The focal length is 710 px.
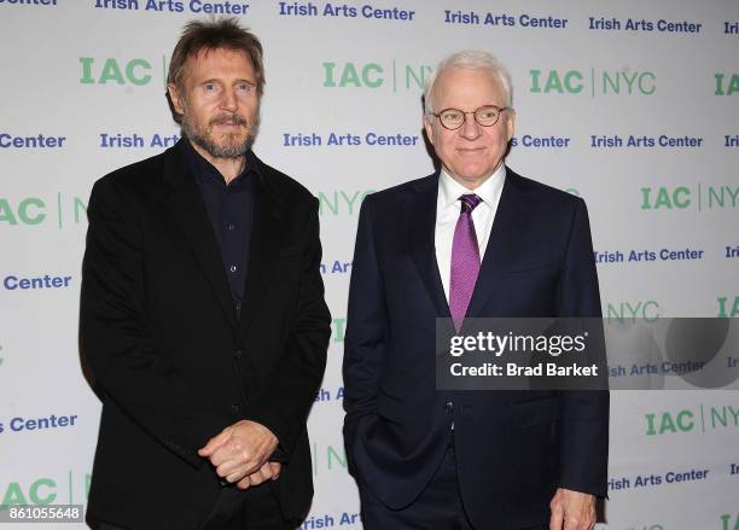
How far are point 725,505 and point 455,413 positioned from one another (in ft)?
8.09

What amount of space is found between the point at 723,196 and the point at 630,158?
58 centimetres

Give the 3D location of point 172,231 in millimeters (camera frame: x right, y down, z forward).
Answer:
(-592, -101, 2125)

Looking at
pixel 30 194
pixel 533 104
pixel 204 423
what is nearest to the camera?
pixel 204 423

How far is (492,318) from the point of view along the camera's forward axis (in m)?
2.09

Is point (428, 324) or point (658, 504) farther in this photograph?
point (658, 504)

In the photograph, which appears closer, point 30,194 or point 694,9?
point 30,194

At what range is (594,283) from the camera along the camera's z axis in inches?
84.9

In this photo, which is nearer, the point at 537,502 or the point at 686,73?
the point at 537,502

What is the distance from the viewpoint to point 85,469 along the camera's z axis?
287 centimetres

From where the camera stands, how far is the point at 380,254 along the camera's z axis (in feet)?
7.43

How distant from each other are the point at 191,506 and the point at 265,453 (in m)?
0.27

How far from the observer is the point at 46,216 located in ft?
9.04

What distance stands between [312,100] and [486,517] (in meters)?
1.84

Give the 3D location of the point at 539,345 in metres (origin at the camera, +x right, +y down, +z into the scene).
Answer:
(0.52, 0.25, 2.18)

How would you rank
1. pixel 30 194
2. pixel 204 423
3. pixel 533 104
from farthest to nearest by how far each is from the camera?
1. pixel 533 104
2. pixel 30 194
3. pixel 204 423

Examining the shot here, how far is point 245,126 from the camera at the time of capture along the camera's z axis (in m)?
2.29

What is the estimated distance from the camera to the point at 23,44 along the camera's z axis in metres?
2.70

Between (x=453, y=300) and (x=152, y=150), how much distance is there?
148cm

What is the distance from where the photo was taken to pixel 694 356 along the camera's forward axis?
3648mm

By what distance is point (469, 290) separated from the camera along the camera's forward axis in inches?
83.3

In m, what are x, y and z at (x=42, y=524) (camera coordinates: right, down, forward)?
(-1.30, 1.04, 2.83)

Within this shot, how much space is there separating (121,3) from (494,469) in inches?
88.5
